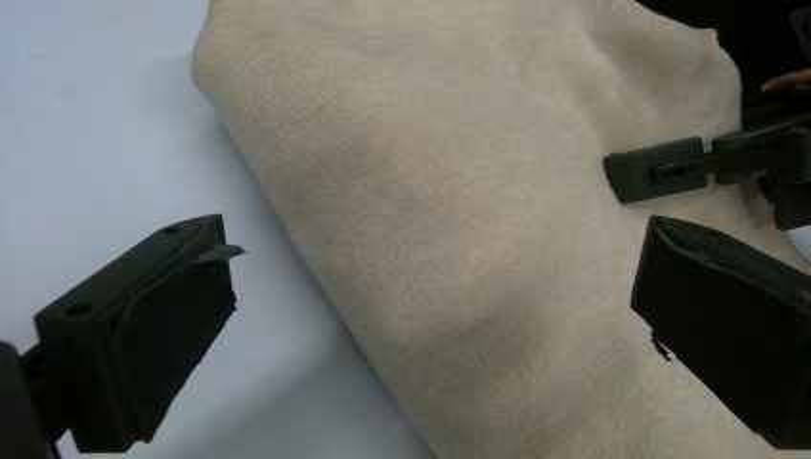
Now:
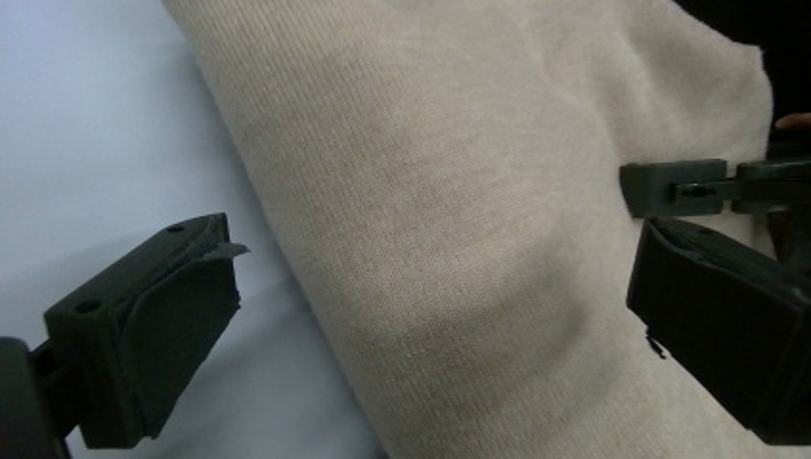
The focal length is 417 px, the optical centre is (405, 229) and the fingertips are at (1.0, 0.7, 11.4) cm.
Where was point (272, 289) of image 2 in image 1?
[308, 301]
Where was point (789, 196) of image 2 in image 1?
[766, 162]
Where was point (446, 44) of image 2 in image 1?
[417, 78]
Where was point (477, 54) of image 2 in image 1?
[446, 81]
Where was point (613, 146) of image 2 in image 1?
[594, 138]
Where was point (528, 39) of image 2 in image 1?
[501, 55]
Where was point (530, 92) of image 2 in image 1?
[499, 104]
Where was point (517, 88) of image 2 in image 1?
[485, 103]
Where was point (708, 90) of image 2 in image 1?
[673, 75]
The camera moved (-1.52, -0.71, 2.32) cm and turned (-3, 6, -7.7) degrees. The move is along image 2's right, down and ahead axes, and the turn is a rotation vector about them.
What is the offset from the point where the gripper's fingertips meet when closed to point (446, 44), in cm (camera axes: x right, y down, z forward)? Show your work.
Same point in image 1: (417, 78)
Lens distortion: small
With the camera's turn undone = (417, 78) rotated by (3, -6, 7.7) degrees = (395, 53)
Shift in x = 395 − 446 = -51 px
Pixels from centre = 395 − 405 = -10 px
Depth = (focal length × move right − pixels from centre × move ahead) ÷ shift = (417 × (-1.52) − (-10) × 2.32) ÷ (-51) = (-633.84 − (-23.2)) ÷ (-51) = -610.64 ÷ (-51) = 12.0 cm
Right of the camera = (x − centre x) × depth ÷ focal length = (446 − 405) × 12.0 ÷ 417 = 1.2 cm
Down from the camera = (y − centre y) × depth ÷ focal length = (44 − 229) × 12.0 ÷ 417 = -5.3 cm
Offset = (right, down, depth) − fingertips = (1.2, -5.3, 12.0) − (1.0, 0.7, 11.4) = (0.2, -6.0, 0.6) cm
Would the fingertips close on that exact spot? no
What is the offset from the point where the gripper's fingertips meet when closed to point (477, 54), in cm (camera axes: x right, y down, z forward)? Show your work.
Same point in image 1: (446, 81)
Lens distortion: small
With the camera's turn undone = (446, 81) rotated by (3, -6, 7.7) degrees = (424, 61)
Shift in x = 424 − 477 = -53 px
Pixels from centre = 424 − 405 = 19 px
Depth = (focal length × move right − pixels from centre × move ahead) ÷ shift = (417 × (-1.52) − 19 × 2.32) ÷ (-53) = (-633.84 − 44.08) ÷ (-53) = -677.92 ÷ (-53) = 12.8 cm
Right of the camera = (x − centre x) × depth ÷ focal length = (477 − 405) × 12.8 ÷ 417 = 2.2 cm
Down from the camera = (y − centre y) × depth ÷ focal length = (54 − 229) × 12.8 ÷ 417 = -5.4 cm
Offset = (right, down, depth) − fingertips = (2.2, -5.4, 12.8) − (1.0, 0.7, 11.4) = (1.2, -6.1, 1.4) cm
Would the fingertips close on that exact spot? no
